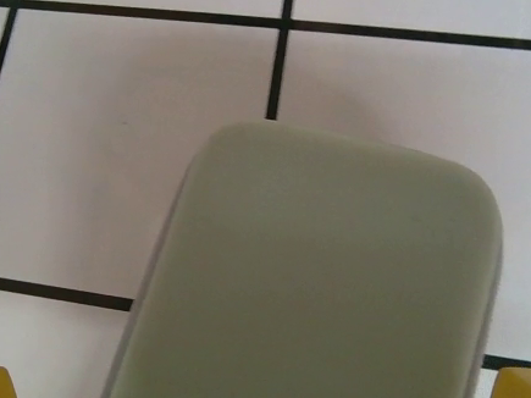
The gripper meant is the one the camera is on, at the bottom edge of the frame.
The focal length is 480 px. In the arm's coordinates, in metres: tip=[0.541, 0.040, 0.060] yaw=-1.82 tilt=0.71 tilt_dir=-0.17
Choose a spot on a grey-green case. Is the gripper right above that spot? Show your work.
Grey-green case: at (309, 324)
Spot straight below the gripper: (252, 391)
Offset right in the picture ≈ 0.010 m
Offset up in the picture ≈ 0.012 m
Picture right, in the arm's axes = (cos(yaw), sin(yaw)) = (cos(-1.82), sin(-1.82)) = (-0.247, -0.969)
Picture up, in the arm's axes = (-sin(yaw), cos(yaw)) = (0.969, -0.247)
Move = offset right · picture right + offset up · picture up = 0.010 · (-0.247, -0.969) + 0.012 · (0.969, -0.247) = (0.009, -0.013) m
New position = tip + move = (0.541, 0.040) + (0.009, -0.013) = (0.550, 0.027) m
Distance to move = √(0.009² + (-0.013)²) = 0.016 m
Lined up (within 0.02 m)? 0.016 < 0.02, so yes
